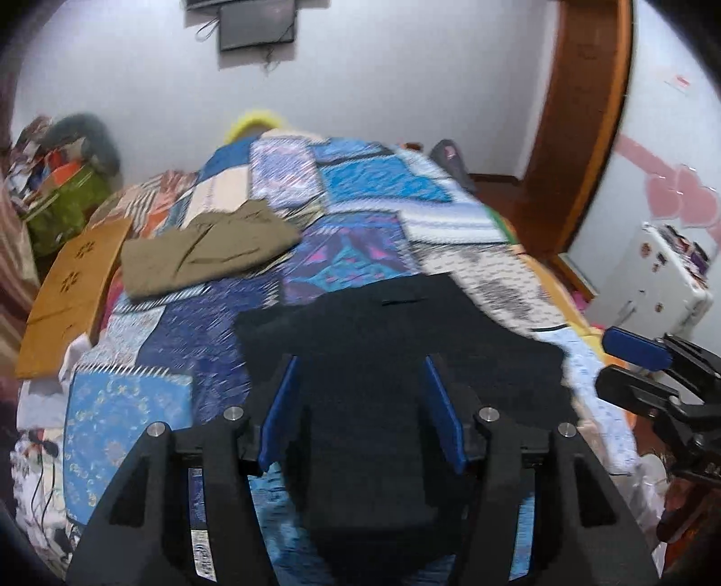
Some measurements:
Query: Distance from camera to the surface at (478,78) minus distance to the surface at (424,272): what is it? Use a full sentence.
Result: The camera's distance to the surface at (478,78) is greater than its distance to the surface at (424,272) by 97 centimetres.
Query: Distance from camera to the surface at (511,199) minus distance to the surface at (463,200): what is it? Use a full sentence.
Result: The camera's distance to the surface at (511,199) is greater than its distance to the surface at (463,200) by 137 centimetres.
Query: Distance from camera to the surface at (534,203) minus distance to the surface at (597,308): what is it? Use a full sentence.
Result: The camera's distance to the surface at (534,203) is greater than its distance to the surface at (597,308) by 111 centimetres.
